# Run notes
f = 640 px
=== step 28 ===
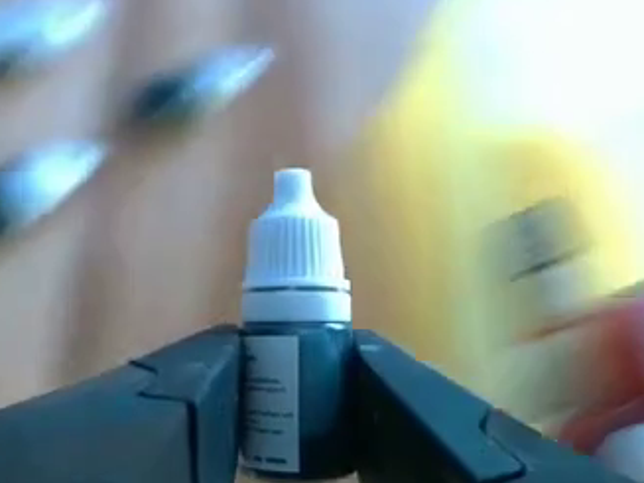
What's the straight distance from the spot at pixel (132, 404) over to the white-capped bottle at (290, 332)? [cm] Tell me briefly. Just about 3cm.
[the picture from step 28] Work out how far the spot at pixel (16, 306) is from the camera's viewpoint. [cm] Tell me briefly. 18cm or so.
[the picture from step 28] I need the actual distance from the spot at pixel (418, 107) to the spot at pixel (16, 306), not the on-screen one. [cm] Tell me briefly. The distance is about 14cm.
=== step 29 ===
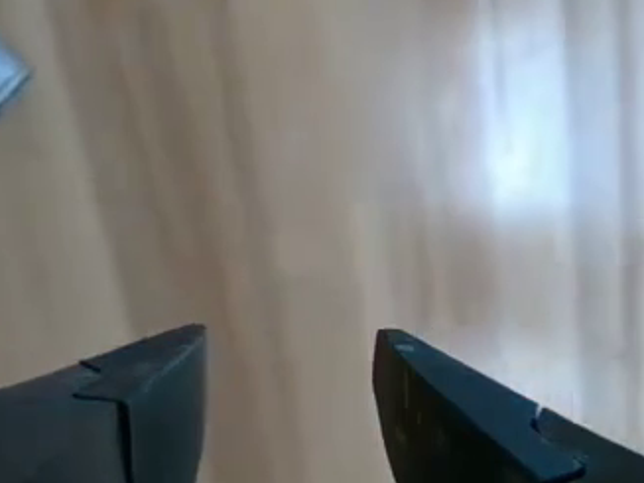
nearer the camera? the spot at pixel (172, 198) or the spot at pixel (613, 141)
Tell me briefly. It's the spot at pixel (172, 198).
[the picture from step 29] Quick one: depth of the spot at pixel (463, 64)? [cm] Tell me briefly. The camera is 26cm from the spot at pixel (463, 64).
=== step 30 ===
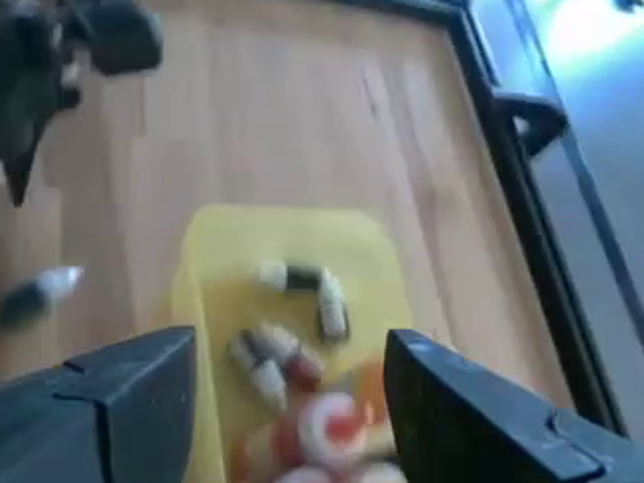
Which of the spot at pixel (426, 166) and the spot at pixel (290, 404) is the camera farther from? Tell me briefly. the spot at pixel (426, 166)
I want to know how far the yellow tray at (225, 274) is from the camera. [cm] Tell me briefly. Estimated at 40cm.
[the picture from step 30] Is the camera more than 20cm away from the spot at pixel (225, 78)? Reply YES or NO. YES.
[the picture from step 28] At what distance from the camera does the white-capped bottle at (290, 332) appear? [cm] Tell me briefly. That's 9cm.
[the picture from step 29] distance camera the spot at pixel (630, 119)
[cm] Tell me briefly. The spot at pixel (630, 119) sits about 35cm away.
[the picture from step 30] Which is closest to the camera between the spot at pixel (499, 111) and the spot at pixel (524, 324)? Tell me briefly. The spot at pixel (524, 324) is in front.
